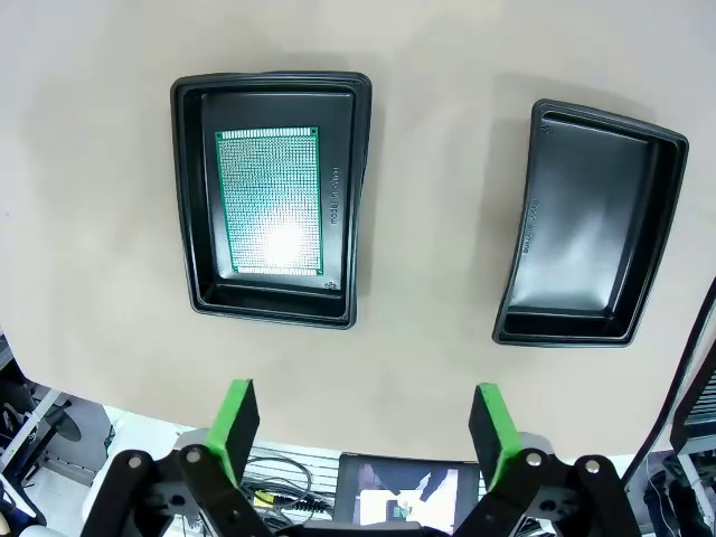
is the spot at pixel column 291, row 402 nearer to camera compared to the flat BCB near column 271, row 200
No.
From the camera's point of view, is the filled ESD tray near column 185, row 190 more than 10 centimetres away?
Yes.
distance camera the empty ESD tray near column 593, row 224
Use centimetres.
28.4 centimetres.
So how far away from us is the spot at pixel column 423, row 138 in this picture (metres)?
0.270 metres.
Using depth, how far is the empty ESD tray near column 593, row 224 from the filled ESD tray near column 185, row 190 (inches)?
12.6 inches.
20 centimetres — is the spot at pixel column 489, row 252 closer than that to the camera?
No.
